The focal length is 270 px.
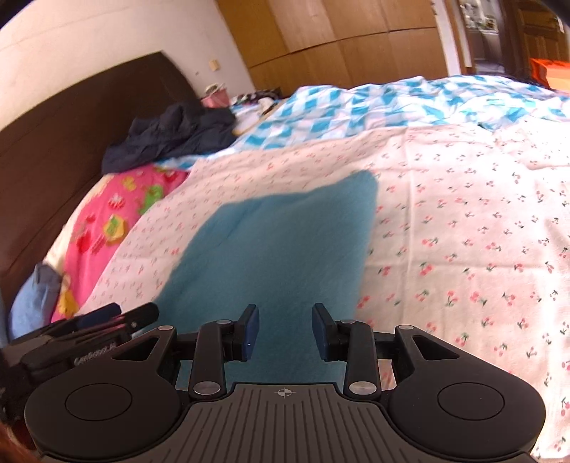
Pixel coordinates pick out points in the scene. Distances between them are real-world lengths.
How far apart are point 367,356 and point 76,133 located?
3.704 ft

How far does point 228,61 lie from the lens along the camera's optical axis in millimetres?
1721

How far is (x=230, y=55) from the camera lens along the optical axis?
1.73m

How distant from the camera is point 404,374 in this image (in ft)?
0.22

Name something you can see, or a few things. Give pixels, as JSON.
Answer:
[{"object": "headboard", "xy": [71, 118]}]

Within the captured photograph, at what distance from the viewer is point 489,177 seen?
0.29 m

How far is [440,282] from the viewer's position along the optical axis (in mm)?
228

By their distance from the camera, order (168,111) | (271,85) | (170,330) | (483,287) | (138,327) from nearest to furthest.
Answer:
(170,330) → (138,327) → (483,287) → (168,111) → (271,85)

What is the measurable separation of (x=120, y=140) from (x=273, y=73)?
157.1cm

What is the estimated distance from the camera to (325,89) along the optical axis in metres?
0.92

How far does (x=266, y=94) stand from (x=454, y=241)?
60.12 inches

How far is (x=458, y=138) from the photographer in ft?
1.24

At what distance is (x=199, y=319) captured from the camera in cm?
22.9

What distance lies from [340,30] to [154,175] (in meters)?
1.82

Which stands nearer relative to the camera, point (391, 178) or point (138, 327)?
point (138, 327)

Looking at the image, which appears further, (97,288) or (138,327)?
(97,288)

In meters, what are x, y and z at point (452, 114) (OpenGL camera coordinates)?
(0.411, 0.326, -0.502)

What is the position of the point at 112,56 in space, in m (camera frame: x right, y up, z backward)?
(-0.854, 0.934, -0.838)
